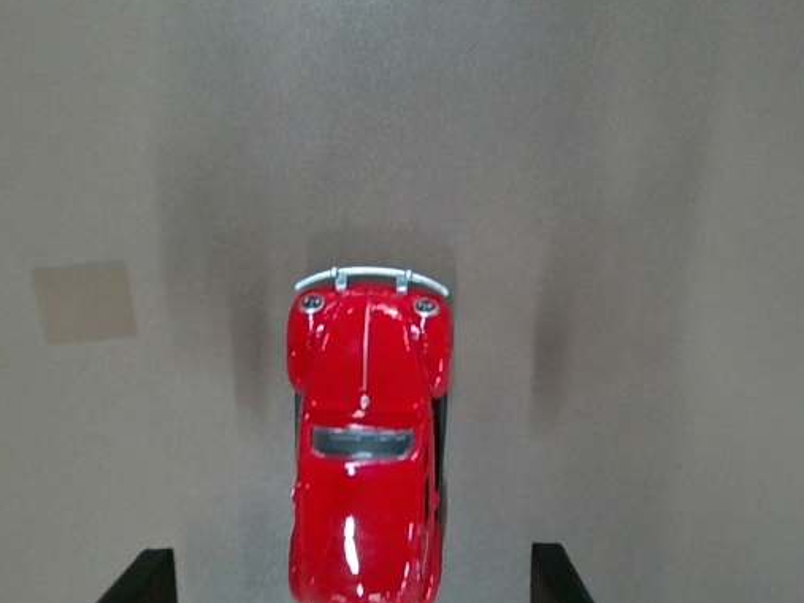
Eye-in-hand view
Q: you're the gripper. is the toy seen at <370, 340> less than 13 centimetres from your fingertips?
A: Yes.
